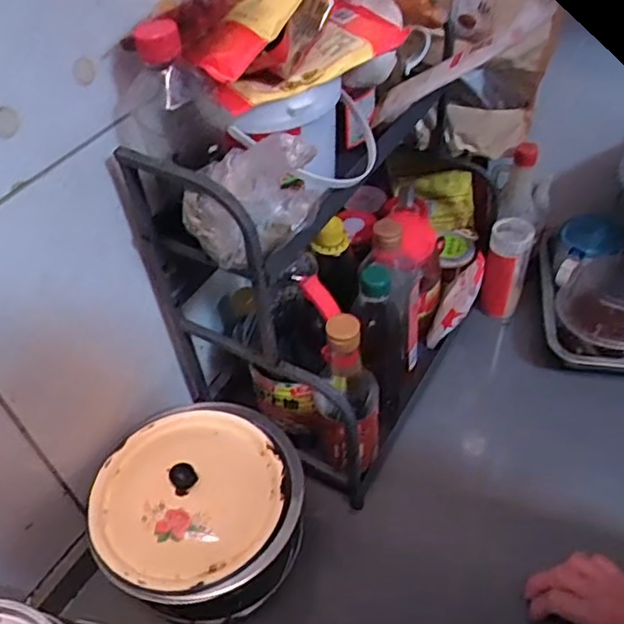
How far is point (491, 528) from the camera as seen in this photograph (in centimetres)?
69.1

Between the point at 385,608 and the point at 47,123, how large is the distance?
0.568 metres

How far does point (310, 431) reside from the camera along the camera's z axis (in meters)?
0.728

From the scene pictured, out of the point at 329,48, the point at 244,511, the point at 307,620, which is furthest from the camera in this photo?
the point at 307,620

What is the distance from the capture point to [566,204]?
2.654 ft

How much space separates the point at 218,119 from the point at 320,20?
5.33 inches

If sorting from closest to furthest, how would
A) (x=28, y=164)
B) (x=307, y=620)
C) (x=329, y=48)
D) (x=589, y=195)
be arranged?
(x=28, y=164) < (x=329, y=48) < (x=307, y=620) < (x=589, y=195)

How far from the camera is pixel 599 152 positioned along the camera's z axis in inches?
31.08

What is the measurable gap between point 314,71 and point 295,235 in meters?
0.137

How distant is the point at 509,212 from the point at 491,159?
77 millimetres

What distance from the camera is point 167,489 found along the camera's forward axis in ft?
1.925

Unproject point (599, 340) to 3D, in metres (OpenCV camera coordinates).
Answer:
(0.353, 0.035, 0.762)

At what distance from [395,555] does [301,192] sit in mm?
416

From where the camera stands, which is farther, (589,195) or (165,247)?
(589,195)

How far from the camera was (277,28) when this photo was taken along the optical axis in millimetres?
461

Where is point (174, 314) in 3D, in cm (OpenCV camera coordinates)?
(-13.9, 0.3, 63.0)

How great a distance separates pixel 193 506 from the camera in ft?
1.899

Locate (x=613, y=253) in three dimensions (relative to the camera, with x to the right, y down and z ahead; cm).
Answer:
(39.2, -7.6, 80.8)

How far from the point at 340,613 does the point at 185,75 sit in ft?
1.808

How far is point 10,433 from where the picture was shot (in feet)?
1.748

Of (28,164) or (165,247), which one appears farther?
(165,247)

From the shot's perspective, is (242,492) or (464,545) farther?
(464,545)

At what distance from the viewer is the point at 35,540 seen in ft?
1.977
